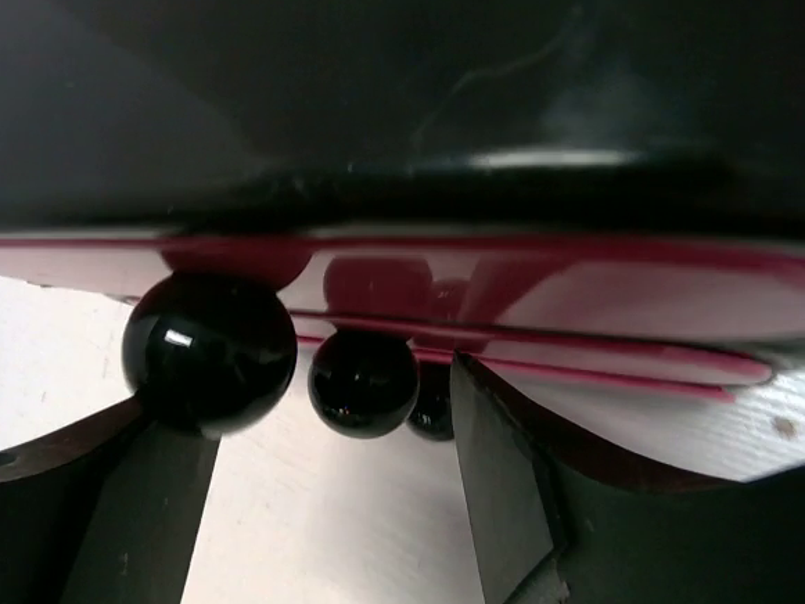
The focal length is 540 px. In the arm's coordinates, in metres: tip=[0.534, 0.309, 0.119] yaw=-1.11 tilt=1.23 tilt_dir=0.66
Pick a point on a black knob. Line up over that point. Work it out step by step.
Black knob: at (209, 345)
Where the gripper would land: (339, 366)
Gap right in the image ≈ 0.011 m (measured parallel to the ground, though from here the point appears left of the landing spot)
Gap up in the image ≈ -0.007 m (measured parallel to the ground, though from here the point appears above the landing spot)
Image right, in the arm's axes = (cos(yaw), sin(yaw)) = (cos(-1.11), sin(-1.11)) = (0.445, -0.896)
Image up, in the arm's axes = (-sin(yaw), cos(yaw)) = (0.896, 0.445)
Move = gap right × image right + gap up × image up = 0.011 × (0.445, -0.896) + (-0.007) × (0.896, 0.445) = (-0.001, -0.013) m
Goal = tip + move = (0.534, 0.309) + (-0.001, -0.013) = (0.533, 0.296) m
Length of the move = √((-0.001)² + (-0.013)²) = 0.013 m
Already lined up (within 0.02 m)? 0.013 < 0.02, so yes
